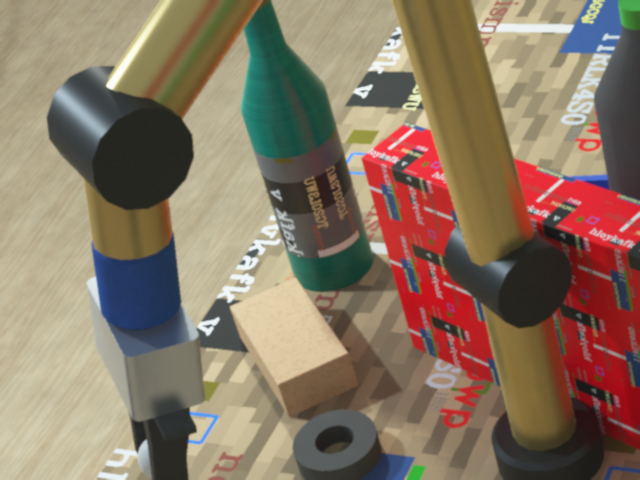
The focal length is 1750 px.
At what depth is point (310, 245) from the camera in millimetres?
1551

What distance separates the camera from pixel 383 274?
158.2 centimetres

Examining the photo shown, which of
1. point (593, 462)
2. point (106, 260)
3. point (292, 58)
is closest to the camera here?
point (106, 260)

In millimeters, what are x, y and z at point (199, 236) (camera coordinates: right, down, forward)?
(-194, -6, 2809)

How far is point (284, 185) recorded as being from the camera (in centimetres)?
151.5

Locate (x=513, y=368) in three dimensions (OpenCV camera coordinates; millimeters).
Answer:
(140, 93, 1263)

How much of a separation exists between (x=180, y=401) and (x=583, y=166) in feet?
2.23

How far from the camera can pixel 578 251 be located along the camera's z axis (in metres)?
1.24

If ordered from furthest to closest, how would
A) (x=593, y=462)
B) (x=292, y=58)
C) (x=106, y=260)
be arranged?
(x=292, y=58) → (x=593, y=462) → (x=106, y=260)

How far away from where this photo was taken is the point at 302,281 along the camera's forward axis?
1589 millimetres

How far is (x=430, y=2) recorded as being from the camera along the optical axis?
107.4 cm

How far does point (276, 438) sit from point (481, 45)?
457 mm

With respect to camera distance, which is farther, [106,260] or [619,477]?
[619,477]

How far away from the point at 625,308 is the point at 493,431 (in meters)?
0.16

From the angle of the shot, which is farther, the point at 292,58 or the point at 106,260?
the point at 292,58

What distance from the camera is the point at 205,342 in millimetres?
1566

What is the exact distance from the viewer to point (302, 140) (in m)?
1.49

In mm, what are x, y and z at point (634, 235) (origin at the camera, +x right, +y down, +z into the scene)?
(219, -3, 1215)

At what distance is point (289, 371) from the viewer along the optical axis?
1.45 meters

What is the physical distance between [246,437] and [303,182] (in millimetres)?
226

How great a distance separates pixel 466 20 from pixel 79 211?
192.8 cm

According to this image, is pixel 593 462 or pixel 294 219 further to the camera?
pixel 294 219

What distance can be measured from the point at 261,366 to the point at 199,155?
1.54 metres
